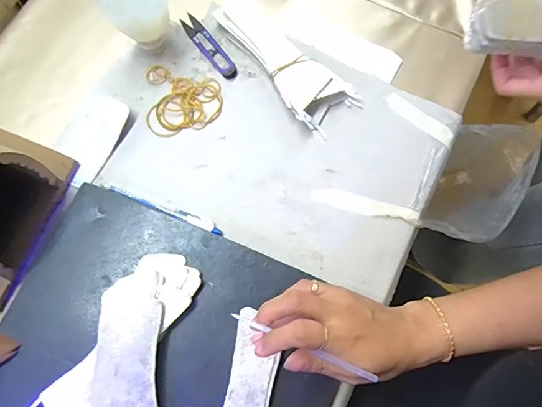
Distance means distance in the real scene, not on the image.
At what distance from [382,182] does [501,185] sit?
0.279 meters

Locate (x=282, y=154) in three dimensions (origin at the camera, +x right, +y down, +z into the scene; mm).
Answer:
(13, -54, 439)

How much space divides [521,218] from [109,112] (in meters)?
0.701

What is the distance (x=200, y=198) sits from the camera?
42.5cm

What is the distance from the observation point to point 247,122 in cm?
45.0

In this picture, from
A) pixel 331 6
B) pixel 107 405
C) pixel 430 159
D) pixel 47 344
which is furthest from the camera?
pixel 331 6

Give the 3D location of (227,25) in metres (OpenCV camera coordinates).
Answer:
(-0.050, -0.205, 0.463)

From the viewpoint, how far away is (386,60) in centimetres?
46.9

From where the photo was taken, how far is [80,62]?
47.0cm

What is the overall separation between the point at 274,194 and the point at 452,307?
0.204 meters

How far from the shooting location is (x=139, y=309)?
0.357 meters

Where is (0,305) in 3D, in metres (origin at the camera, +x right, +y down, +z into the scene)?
(-0.264, 0.099, 0.393)

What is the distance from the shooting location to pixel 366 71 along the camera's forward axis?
0.465 metres

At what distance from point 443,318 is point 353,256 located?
0.111m

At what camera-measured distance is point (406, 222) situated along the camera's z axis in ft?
1.374

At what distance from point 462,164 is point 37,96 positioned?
1.987 feet

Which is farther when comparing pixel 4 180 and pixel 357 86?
pixel 357 86

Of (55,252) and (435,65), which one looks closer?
(55,252)

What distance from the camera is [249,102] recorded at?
17.99 inches

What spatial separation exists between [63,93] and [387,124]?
14.50 inches

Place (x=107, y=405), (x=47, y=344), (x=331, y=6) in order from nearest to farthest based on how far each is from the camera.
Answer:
(x=107, y=405), (x=47, y=344), (x=331, y=6)

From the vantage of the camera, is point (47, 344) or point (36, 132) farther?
point (36, 132)

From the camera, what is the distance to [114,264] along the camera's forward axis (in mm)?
388
